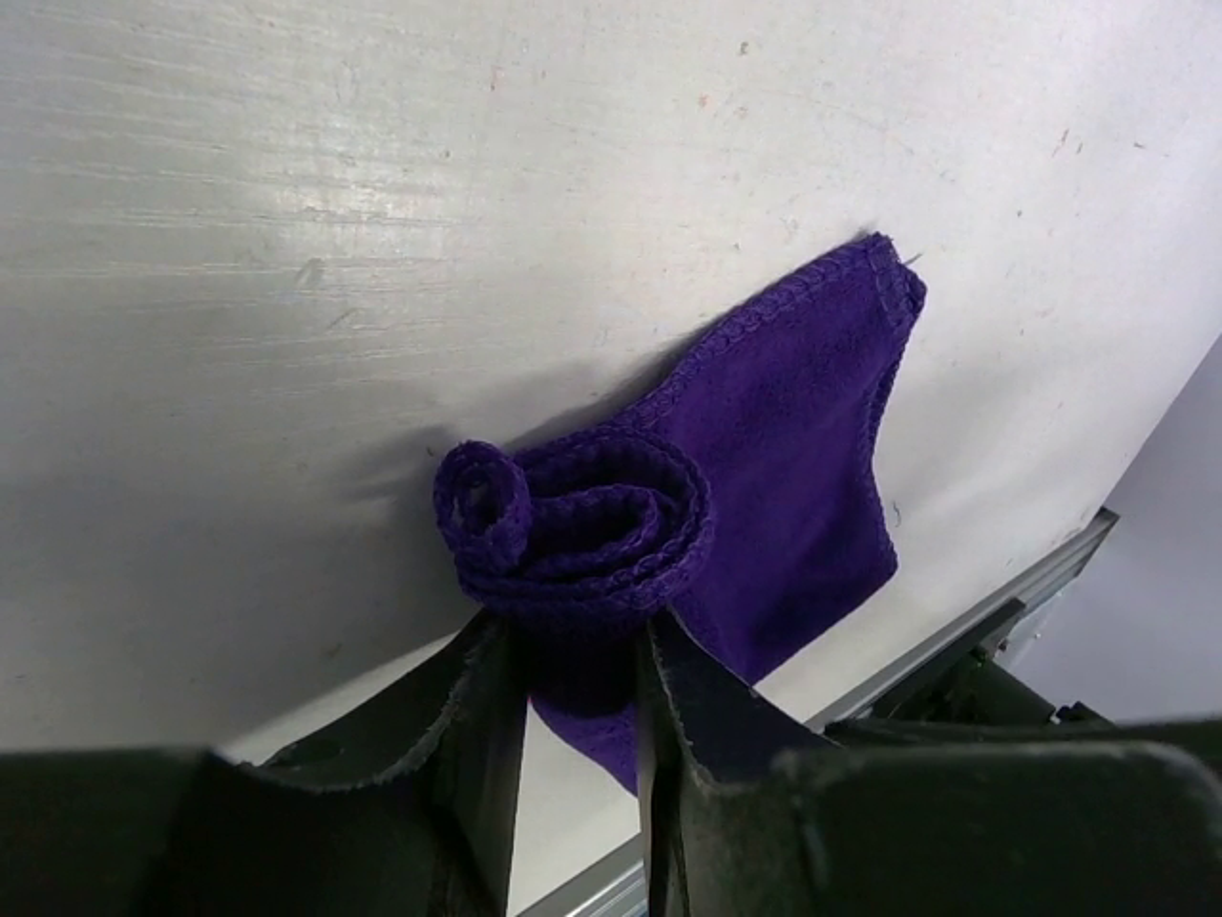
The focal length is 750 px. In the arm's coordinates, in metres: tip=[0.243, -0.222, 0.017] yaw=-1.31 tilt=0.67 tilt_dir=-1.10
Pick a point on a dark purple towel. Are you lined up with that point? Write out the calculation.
Dark purple towel: pixel (757, 558)
Spot straight below the gripper: (555, 559)
Gap right in the image ~ 0.058 m
Gap up in the image ~ -0.033 m
Image right, in the arm's axes = (cos(yaw), sin(yaw)) = (cos(-1.31), sin(-1.31)) = (0.258, -0.966)
Image up, in the arm's axes = (-sin(yaw), cos(yaw)) = (0.966, 0.258)
Move = gap right * image right + gap up * image up = 0.058 * (0.258, -0.966) + (-0.033) * (0.966, 0.258) = (-0.017, -0.065) m
Goal = tip + move = (0.243, -0.222) + (-0.017, -0.065) = (0.226, -0.287) m
Distance to move = sqrt((-0.017)**2 + (-0.065)**2) = 0.067 m
Lined up (within 0.02 m)? 0.067 >= 0.02, so no
